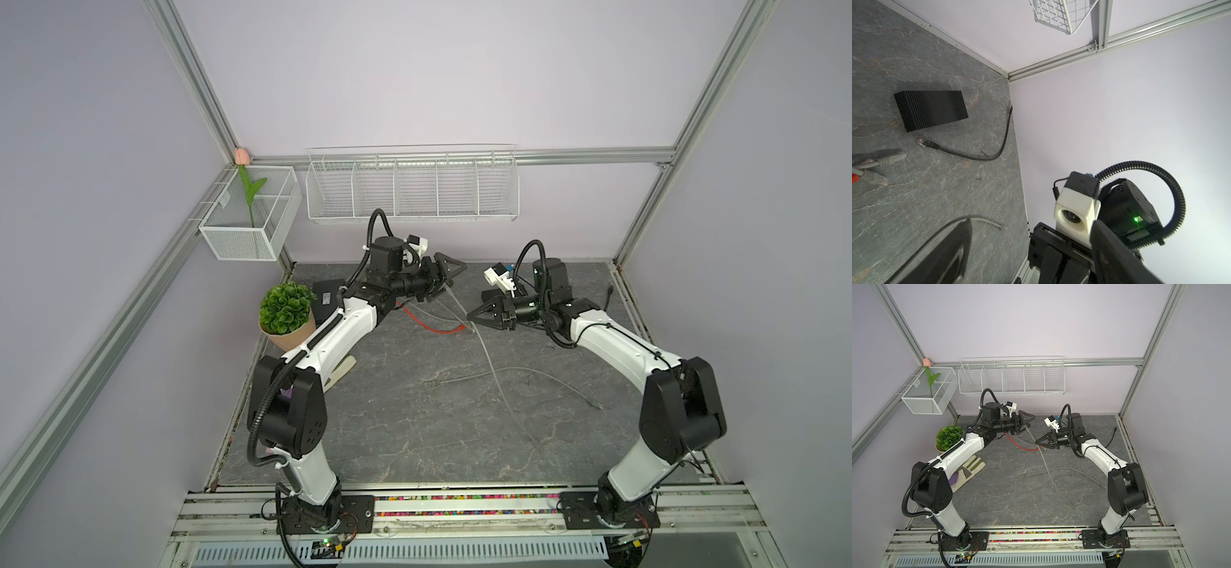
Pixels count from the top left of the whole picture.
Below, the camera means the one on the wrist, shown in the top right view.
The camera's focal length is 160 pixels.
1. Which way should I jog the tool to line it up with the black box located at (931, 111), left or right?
left
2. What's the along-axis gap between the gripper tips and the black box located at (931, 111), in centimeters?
approx. 25.2 cm
